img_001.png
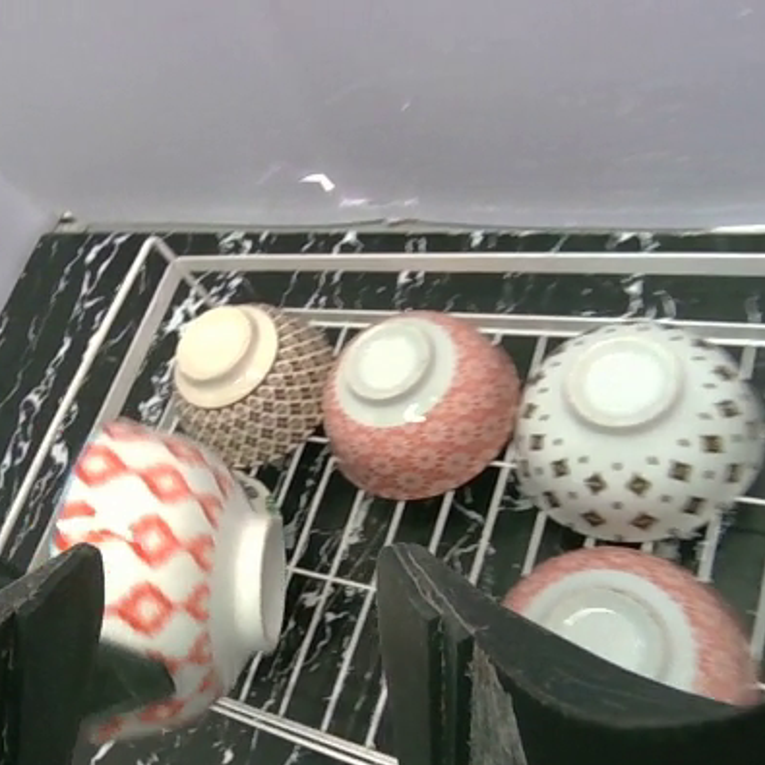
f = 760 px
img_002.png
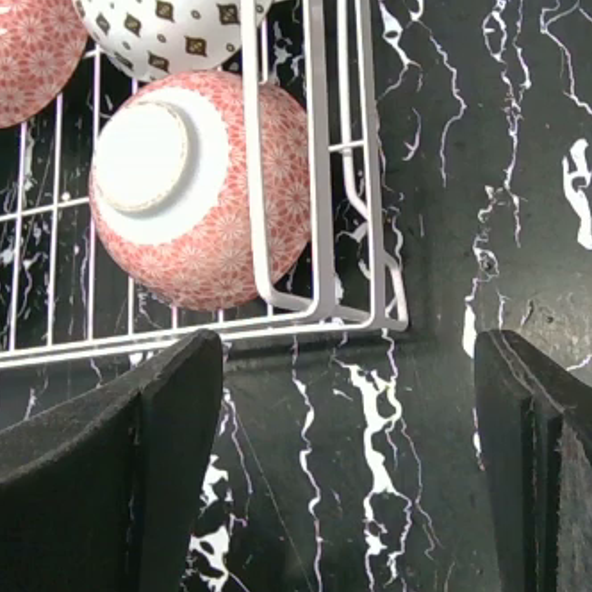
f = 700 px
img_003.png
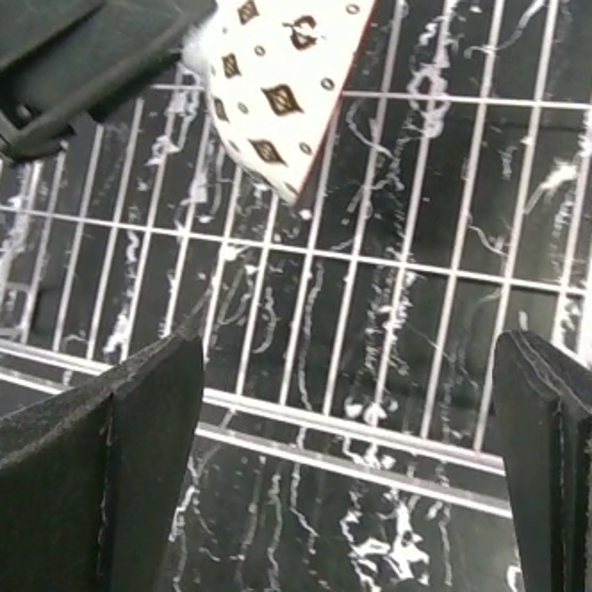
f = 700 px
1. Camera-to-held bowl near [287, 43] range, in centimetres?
Around 22.0 centimetres.
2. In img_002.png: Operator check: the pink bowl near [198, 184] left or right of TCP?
Left.
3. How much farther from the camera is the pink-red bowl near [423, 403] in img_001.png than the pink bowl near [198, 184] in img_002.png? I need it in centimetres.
11.3 centimetres.
